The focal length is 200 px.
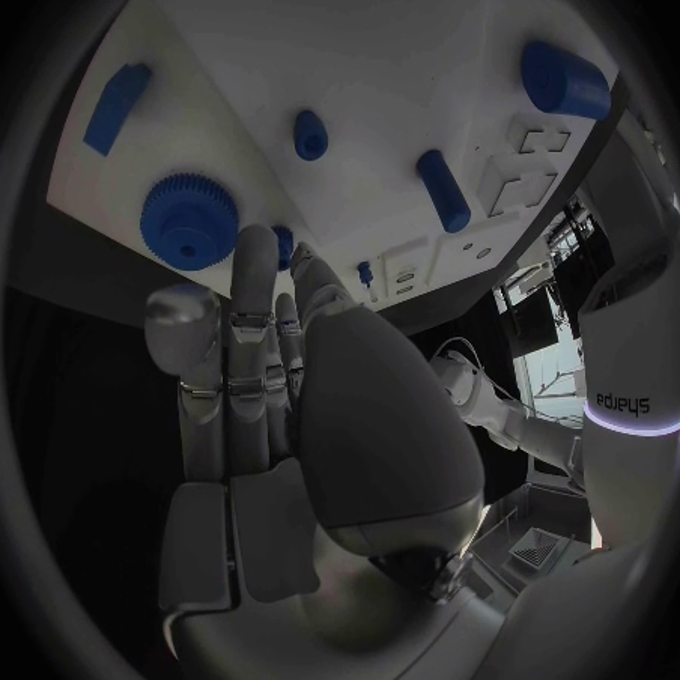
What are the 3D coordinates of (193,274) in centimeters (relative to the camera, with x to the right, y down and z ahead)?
(-12.3, -4.4, 13.8)

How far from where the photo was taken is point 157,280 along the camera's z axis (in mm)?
128

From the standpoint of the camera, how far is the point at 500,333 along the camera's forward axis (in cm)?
123.0

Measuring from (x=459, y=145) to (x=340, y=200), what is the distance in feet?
0.246

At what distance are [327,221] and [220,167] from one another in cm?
6.8

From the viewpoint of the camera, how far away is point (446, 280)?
0.969 feet

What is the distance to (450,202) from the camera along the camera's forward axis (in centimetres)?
8.1

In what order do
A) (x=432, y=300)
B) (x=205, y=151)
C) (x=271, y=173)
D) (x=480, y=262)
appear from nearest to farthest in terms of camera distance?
(x=205, y=151) → (x=271, y=173) → (x=480, y=262) → (x=432, y=300)

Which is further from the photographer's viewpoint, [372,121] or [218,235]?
[218,235]

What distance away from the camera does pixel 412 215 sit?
0.496 ft

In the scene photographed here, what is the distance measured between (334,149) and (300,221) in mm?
59

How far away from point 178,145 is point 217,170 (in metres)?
0.024

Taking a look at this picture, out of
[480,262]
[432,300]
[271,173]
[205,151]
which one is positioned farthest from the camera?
[432,300]

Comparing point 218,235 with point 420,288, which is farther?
point 420,288

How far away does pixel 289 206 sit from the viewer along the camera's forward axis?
116mm

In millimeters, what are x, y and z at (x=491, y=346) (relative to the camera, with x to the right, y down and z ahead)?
(1117, 46, 1247)

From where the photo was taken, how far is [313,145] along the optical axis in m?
0.061

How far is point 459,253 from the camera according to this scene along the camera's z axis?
0.692 feet

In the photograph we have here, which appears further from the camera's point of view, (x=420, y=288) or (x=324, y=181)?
(x=420, y=288)

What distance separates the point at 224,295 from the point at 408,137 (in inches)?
7.43

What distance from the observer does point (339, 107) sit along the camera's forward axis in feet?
0.196

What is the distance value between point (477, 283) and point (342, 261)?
361mm

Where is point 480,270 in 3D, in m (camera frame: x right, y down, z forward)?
(0.244, -0.095, 0.291)
